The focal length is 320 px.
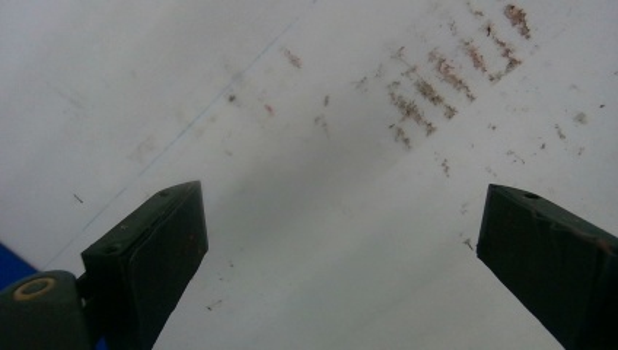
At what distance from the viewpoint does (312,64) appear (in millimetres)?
140

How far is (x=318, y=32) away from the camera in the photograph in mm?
136

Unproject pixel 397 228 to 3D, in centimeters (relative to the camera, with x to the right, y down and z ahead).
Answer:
(4.5, 2.7, 16.3)

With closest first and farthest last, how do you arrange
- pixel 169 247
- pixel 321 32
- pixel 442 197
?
pixel 169 247, pixel 321 32, pixel 442 197

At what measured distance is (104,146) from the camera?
15.2 centimetres

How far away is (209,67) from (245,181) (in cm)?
5.5

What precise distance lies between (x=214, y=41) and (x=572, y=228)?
0.139 meters

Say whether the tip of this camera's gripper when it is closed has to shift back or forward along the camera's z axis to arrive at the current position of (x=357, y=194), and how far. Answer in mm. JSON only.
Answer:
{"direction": "forward", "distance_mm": 45}

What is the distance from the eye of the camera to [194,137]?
15.0cm

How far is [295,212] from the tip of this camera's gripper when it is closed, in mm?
52

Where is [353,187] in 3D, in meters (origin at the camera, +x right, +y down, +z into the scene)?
(0.022, 0.006, 0.157)

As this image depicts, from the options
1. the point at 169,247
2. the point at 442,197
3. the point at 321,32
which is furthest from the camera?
the point at 442,197

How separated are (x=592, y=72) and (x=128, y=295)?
193mm

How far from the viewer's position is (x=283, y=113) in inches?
5.77

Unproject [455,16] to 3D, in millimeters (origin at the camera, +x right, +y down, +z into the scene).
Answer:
(62, -68, 134)

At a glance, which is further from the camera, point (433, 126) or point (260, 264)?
point (260, 264)

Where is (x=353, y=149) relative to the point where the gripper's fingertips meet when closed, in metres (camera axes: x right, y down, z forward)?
(0.011, -0.020, 0.038)

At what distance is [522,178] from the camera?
155 millimetres

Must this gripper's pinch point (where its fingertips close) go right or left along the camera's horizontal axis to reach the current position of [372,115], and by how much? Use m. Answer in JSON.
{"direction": "right", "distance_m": 0.020}

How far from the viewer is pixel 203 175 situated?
0.156 meters

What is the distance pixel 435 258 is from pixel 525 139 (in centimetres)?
7.4

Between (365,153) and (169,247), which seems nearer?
(169,247)

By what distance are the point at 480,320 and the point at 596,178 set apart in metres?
0.095

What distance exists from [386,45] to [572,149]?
4.07 inches

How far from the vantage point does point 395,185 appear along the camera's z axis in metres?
0.157

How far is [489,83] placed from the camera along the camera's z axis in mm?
142

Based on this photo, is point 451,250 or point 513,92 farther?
point 451,250
